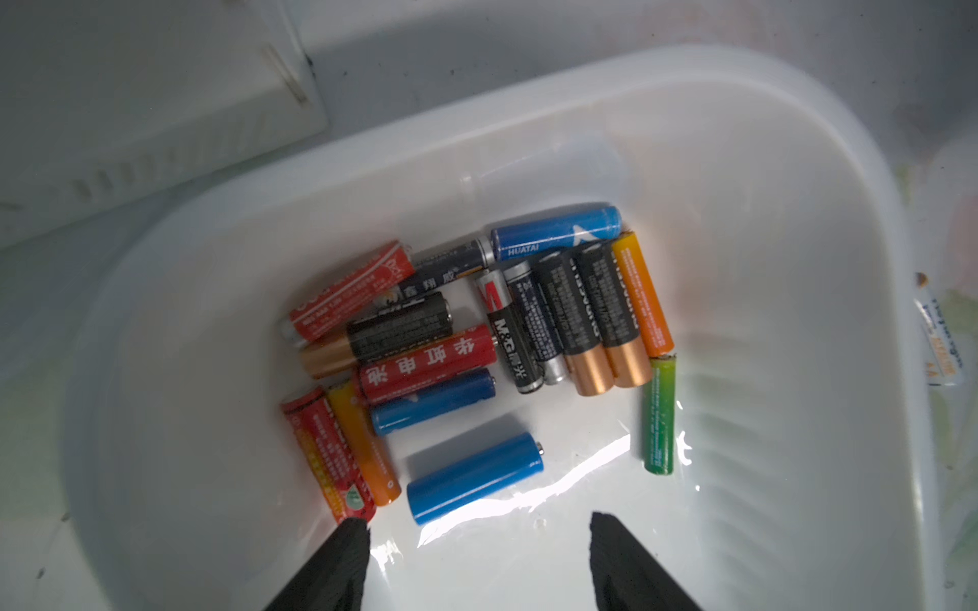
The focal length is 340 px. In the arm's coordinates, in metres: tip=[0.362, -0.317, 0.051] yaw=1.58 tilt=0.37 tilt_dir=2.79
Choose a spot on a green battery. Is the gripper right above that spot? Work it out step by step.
Green battery: pixel (660, 389)
Where the gripper would land: (470, 468)
Gap right in the picture ~ 0.069 m
Gap up in the picture ~ 0.024 m
Picture right, in the arm's axes = (cos(yaw), sin(yaw)) = (cos(1.58), sin(1.58)) = (-0.009, 1.000)
Picture up, in the arm's axes = (-sin(yaw), cos(yaw)) = (-1.000, -0.009)
Move = gap right * picture right + gap up * picture up = 0.069 * (-0.009, 1.000) + 0.024 * (-1.000, -0.009) = (-0.025, 0.069) m
Goal = tip + move = (0.362, -0.317) + (-0.025, 0.069) = (0.337, -0.248) m
Length of the move = sqrt((-0.025)**2 + 0.069**2) = 0.073 m
Lined up (within 0.02 m)? 0.073 >= 0.02, so no
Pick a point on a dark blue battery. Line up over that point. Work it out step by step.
Dark blue battery: pixel (466, 389)
Where the gripper would land: (470, 468)
Gap right in the picture ~ -0.001 m
Gap up in the picture ~ 0.027 m
Picture right, in the arm's axes = (cos(yaw), sin(yaw)) = (cos(1.58), sin(1.58)) = (-0.009, 1.000)
Picture up, in the arm's axes = (-sin(yaw), cos(yaw)) = (-1.000, -0.009)
Move = gap right * picture right + gap up * picture up = -0.001 * (-0.009, 1.000) + 0.027 * (-1.000, -0.009) = (-0.027, -0.001) m
Goal = tip + move = (0.362, -0.317) + (-0.027, -0.001) = (0.335, -0.318) m
Length of the move = sqrt((-0.027)**2 + (-0.001)**2) = 0.027 m
Lined up before moving (within 0.02 m)? 0.027 >= 0.02, so no
